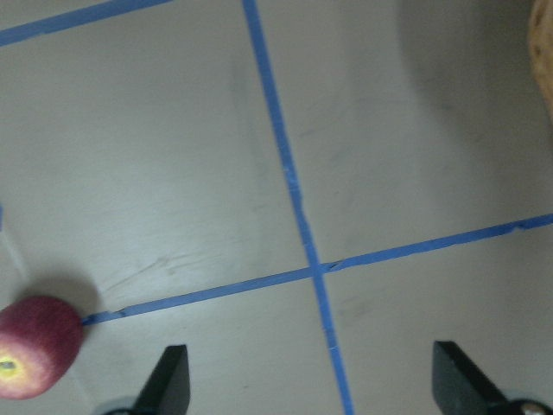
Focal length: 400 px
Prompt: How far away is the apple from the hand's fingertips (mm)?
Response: 259 millimetres.

